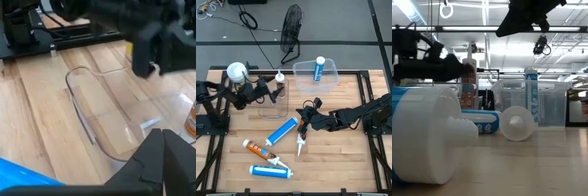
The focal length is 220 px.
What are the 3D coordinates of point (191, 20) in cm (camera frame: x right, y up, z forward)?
(13.3, 11.2, 30.2)

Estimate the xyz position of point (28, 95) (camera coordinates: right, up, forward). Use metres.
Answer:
(-0.124, 0.004, 0.443)

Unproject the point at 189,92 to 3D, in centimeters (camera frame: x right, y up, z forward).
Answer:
(19.6, 1.3, 45.3)

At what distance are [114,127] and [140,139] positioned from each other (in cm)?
4.9

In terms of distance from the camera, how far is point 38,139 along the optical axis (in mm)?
372

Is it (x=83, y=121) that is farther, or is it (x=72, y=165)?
(x=83, y=121)

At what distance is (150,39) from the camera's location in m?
0.213

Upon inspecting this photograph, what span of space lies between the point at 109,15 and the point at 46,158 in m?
0.222

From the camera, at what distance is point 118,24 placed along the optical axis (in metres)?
0.295

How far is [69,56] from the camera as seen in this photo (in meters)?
0.540

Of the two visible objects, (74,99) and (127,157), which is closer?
(127,157)

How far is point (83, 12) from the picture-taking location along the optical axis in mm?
322

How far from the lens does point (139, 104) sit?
428 millimetres

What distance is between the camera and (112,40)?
1.954 ft

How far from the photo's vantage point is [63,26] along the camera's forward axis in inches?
23.61

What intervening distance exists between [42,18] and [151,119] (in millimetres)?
430

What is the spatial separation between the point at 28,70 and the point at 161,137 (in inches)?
17.56

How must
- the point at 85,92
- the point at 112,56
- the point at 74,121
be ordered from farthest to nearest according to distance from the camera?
the point at 112,56
the point at 85,92
the point at 74,121

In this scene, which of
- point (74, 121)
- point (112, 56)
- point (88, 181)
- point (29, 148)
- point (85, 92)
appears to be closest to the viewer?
point (88, 181)

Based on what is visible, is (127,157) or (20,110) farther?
(20,110)

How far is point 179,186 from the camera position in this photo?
69mm

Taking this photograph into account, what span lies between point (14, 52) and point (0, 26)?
0.374ft

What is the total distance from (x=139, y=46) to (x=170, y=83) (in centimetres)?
28.1
